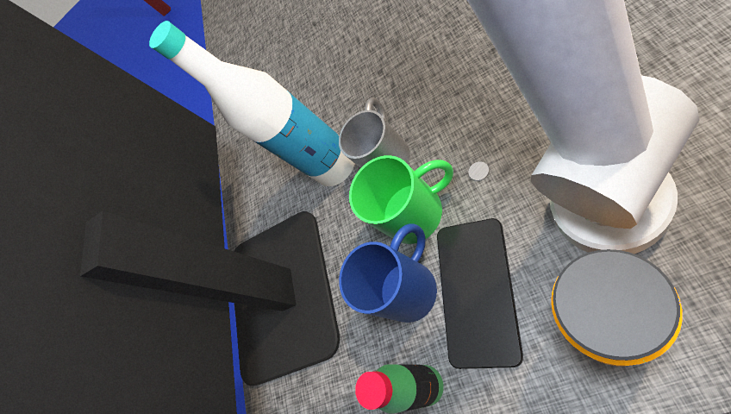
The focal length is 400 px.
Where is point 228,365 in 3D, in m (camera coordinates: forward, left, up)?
(0.453, 0.154, -0.177)

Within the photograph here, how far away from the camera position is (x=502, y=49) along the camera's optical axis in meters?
0.210

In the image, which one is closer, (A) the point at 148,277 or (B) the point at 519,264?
(A) the point at 148,277

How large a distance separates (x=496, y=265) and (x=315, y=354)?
256 mm

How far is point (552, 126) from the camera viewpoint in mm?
256

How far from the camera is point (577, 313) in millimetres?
275

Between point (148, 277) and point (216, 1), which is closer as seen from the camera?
point (148, 277)

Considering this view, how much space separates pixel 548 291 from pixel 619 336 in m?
0.165

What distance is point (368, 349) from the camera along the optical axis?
50.1 cm

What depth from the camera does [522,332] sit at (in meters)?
0.422

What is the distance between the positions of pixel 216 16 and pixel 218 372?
850mm

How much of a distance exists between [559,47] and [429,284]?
0.318m

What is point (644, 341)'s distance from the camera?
0.829 ft

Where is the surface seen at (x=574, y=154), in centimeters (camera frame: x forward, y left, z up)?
(27.4, -14.1, 3.5)

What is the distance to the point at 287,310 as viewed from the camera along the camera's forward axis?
0.570 metres

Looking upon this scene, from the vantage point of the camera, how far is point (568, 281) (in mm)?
284

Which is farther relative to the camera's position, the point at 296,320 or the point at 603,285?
the point at 296,320
